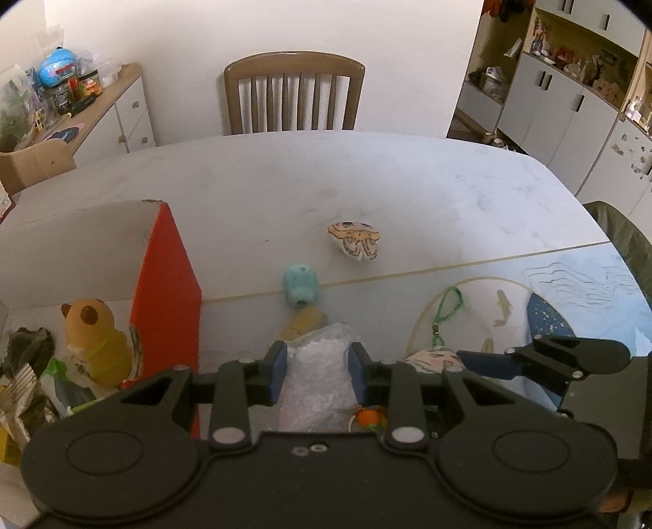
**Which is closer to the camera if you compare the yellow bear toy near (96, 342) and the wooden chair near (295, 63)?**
I'd say the yellow bear toy.

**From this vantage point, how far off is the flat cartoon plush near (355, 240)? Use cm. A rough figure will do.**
Estimated at 28 centimeters.

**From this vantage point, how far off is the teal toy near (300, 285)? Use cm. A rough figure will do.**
25 centimeters, roughly.

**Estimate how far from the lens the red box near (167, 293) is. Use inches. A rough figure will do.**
Depth: 7 inches.

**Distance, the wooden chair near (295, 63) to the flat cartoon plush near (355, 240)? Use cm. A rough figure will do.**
Straight line: 73 centimeters.

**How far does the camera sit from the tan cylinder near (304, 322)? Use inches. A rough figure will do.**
I'd say 9 inches.

